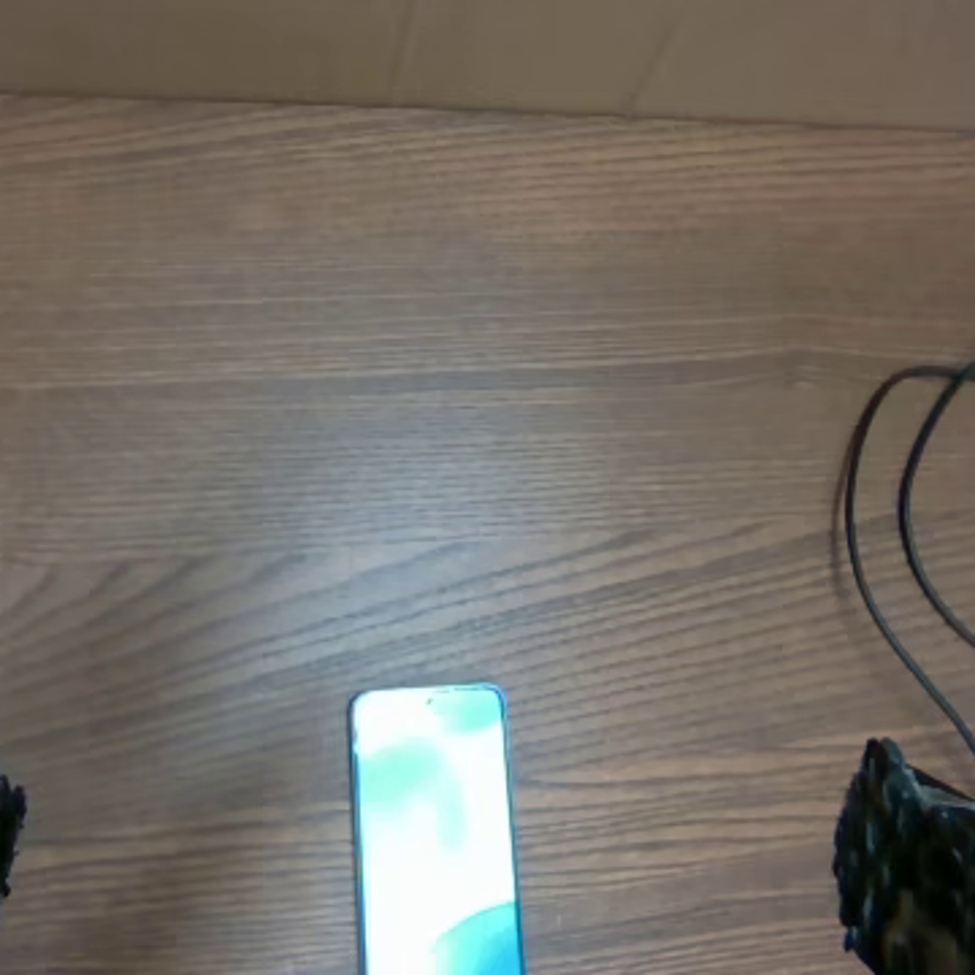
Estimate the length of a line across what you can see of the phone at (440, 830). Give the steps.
True span ≈ 7.6 cm
Opposite edges: (355, 835), (512, 827)
Span in pixels = √((512 - 355)² + (835 - 827)²) = 157 px
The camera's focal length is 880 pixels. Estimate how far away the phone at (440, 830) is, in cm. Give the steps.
Depth = focal length × true span / span in pixels = 880 × 7.6 / 157 = 42.6 cm
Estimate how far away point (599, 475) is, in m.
0.485
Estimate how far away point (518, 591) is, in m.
0.461
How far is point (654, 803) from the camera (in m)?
0.450
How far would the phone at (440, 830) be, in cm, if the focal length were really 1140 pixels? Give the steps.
Depth = focal length × true span / span in pixels = 1140 × 7.6 / 157 = 55.2 cm
